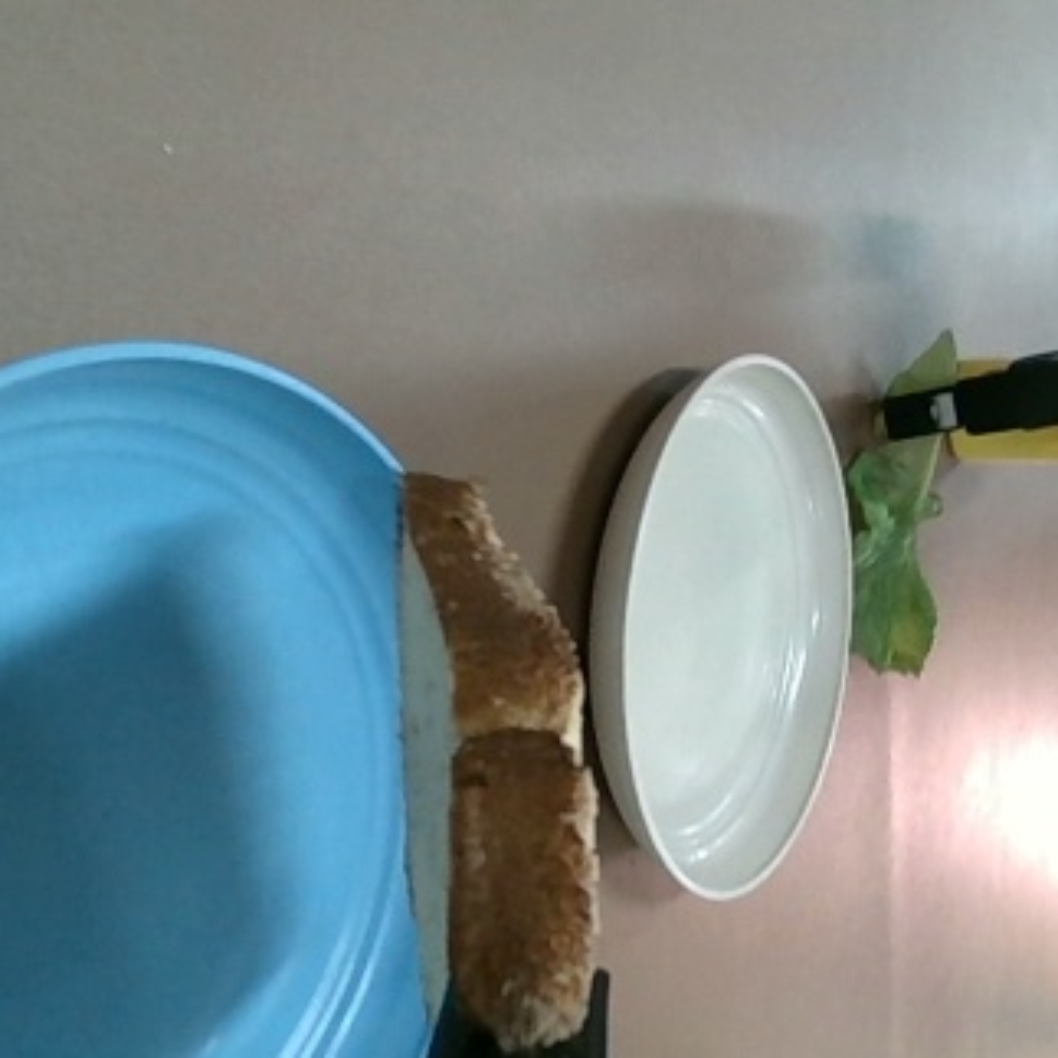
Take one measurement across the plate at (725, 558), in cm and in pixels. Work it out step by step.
Physical size ≈ 19.7 cm
Edge pixels: (720, 368), (720, 895)
Apparent size = 895 - 368 = 527 px
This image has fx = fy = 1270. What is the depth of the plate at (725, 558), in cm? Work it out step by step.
Distance = focal length · physical size / apparent size = 1270 · 19.7 / 527 = 47.5 cm
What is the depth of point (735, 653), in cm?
51.4
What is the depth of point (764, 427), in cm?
50.7
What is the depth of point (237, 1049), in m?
0.278
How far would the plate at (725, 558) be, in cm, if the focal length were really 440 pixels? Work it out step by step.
Distance = focal length · physical size / apparent size = 440 · 19.7 / 527 = 16.4 cm
